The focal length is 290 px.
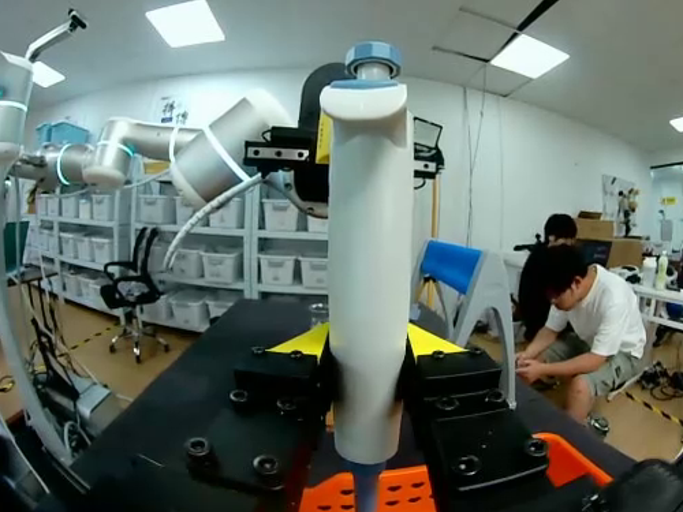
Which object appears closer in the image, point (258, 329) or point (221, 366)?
point (221, 366)

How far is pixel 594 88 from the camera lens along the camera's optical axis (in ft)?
5.873

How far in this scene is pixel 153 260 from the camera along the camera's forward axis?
211.3 centimetres

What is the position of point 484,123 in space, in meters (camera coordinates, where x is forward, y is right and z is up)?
(2.637, 1.556, 1.430)

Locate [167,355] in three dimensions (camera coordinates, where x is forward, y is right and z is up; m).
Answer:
(1.817, -1.330, -0.792)

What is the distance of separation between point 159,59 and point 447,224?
138.53 inches

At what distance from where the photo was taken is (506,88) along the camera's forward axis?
95.40 inches

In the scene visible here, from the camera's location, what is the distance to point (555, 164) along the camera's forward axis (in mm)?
2729

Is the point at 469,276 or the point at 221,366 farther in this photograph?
the point at 221,366

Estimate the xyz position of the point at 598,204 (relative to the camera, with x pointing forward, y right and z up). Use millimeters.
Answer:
(2823, 3628, 609)

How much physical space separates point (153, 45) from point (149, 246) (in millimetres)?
1955

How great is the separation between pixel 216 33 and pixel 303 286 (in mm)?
2278

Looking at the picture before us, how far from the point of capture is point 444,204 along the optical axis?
268.6 centimetres

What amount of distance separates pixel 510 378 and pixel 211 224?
224.8 cm

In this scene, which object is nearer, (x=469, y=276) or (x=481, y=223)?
(x=469, y=276)

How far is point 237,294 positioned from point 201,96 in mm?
2069

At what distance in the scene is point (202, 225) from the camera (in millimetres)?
2137

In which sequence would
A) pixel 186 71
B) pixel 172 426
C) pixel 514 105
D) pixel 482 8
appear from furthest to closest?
pixel 514 105, pixel 186 71, pixel 482 8, pixel 172 426

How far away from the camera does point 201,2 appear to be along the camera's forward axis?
1299 mm

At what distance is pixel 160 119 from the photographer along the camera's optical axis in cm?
245.1

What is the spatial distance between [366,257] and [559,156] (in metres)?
3.982

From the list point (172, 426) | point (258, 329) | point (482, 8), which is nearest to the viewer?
point (172, 426)

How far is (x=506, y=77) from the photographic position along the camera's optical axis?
86.31 inches
